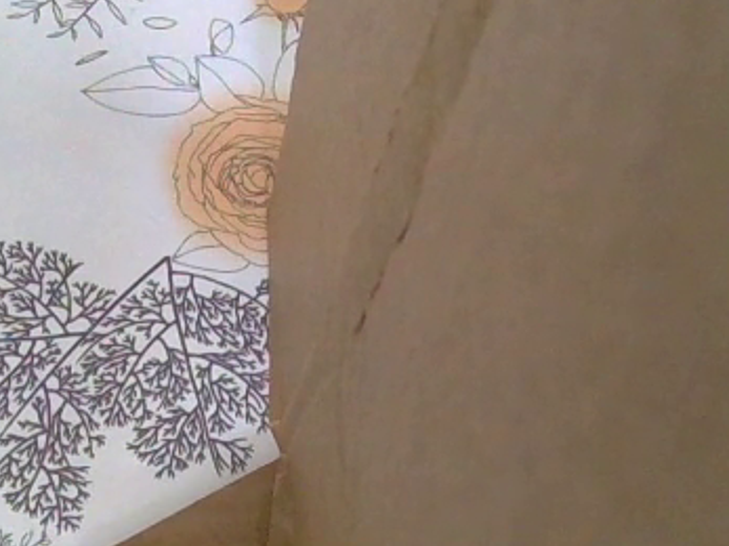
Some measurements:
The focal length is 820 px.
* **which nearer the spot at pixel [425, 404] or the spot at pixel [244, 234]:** The spot at pixel [425, 404].
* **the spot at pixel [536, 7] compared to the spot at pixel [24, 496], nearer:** The spot at pixel [536, 7].
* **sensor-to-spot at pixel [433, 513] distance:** 66 mm.
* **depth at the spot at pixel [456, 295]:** 67 mm.
